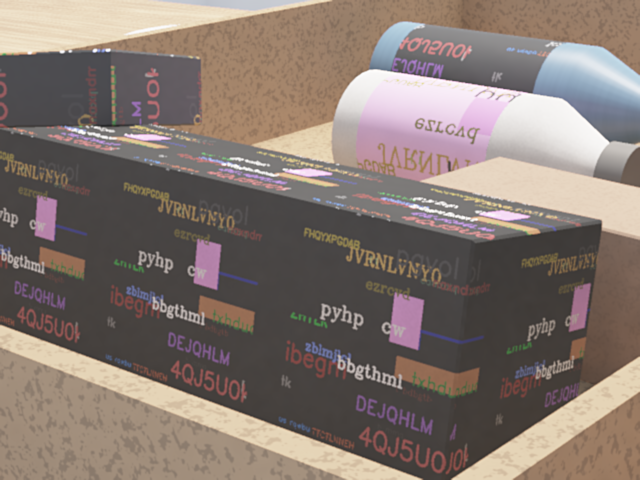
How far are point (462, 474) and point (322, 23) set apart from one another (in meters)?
0.58

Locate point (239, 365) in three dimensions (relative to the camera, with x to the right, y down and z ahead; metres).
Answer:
(-0.024, 0.038, 0.423)

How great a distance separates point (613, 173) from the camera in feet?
1.96

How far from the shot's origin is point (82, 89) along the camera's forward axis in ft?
1.70

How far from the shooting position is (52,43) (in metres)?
1.10

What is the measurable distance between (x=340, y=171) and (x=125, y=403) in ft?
0.62

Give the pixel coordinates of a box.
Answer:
[99,89]

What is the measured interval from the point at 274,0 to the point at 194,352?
13.692ft

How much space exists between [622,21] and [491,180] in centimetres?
37.8

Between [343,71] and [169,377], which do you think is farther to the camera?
[343,71]

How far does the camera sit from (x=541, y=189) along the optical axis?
0.50 metres

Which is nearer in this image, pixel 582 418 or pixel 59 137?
pixel 582 418

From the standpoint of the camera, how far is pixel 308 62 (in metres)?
0.81

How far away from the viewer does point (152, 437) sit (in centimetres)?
29.3

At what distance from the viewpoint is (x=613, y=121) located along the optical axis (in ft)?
2.34

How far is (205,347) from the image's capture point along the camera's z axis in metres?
0.43

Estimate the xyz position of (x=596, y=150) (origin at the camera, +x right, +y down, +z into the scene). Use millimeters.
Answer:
(119, -39, 608)

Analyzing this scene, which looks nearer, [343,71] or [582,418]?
[582,418]
